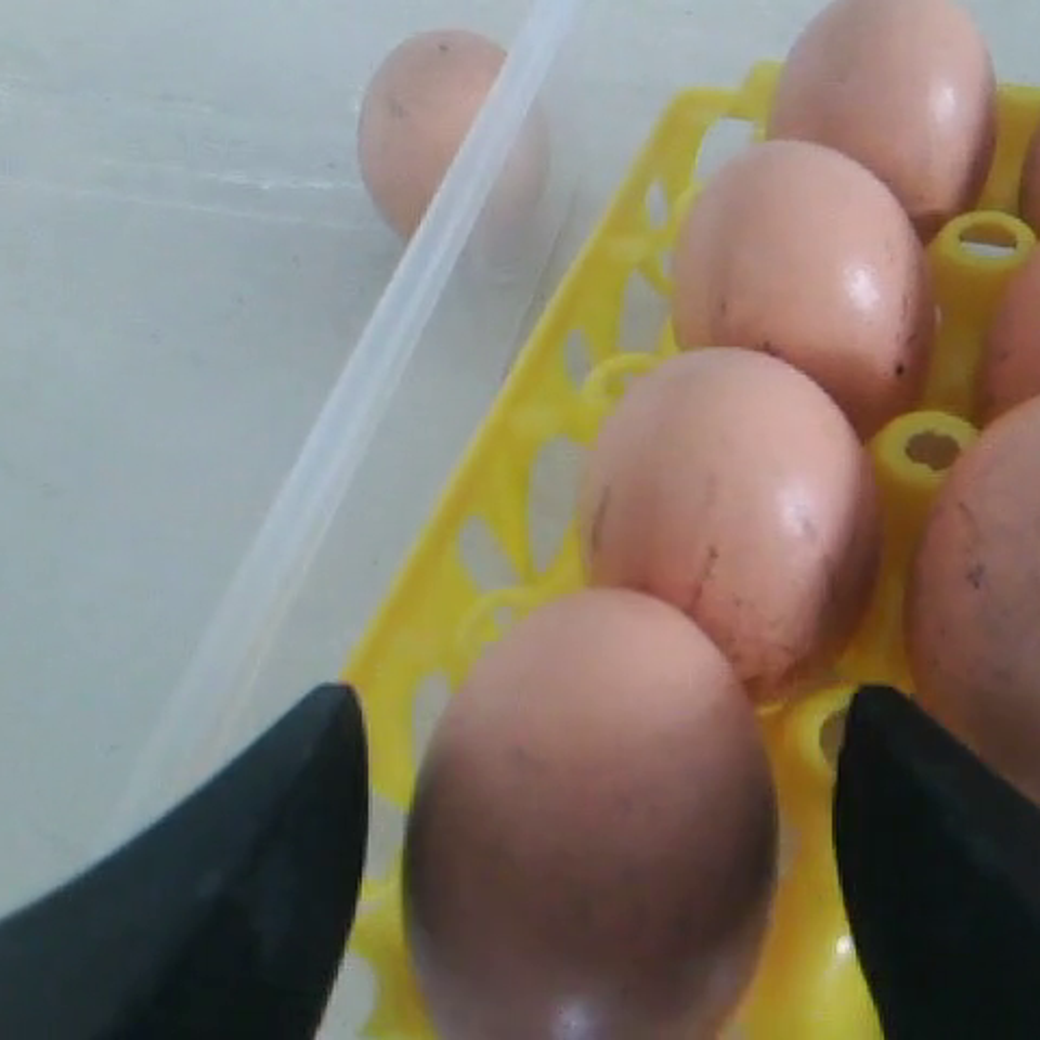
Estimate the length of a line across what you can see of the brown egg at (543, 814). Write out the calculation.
Actual span ≈ 3.8 cm
Opposite edges: (410, 814), (776, 814)
Span in the image = 776 - 410 = 366 px
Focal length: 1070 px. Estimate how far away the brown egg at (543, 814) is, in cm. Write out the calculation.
Distance from the camera = focal length · actual span / span in the image = 1070 · 3.8 / 366 = 11.1 cm
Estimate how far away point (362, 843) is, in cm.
11.7
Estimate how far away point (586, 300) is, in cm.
20.9
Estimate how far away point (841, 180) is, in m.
0.163
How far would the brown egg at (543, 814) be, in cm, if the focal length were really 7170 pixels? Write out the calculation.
Distance from the camera = focal length · actual span / span in the image = 7170 · 3.8 / 366 = 74.4 cm
